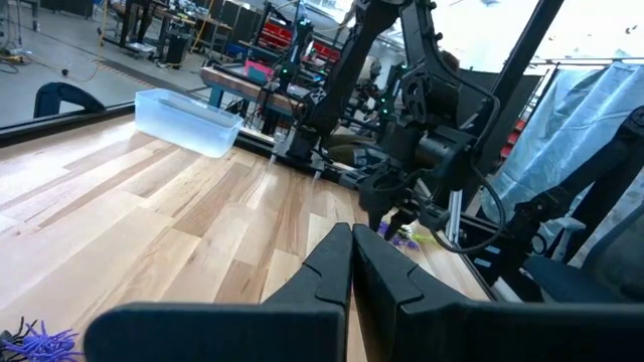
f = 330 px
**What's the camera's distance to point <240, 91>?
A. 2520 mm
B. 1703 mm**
B. 1703 mm

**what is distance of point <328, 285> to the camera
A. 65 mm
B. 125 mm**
A. 65 mm

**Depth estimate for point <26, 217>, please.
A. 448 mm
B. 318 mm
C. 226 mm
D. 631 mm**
B. 318 mm

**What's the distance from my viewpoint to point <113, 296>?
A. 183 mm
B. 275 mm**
B. 275 mm

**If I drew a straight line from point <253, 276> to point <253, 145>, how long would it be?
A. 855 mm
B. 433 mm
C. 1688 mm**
B. 433 mm

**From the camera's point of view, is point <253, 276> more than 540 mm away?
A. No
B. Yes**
A. No

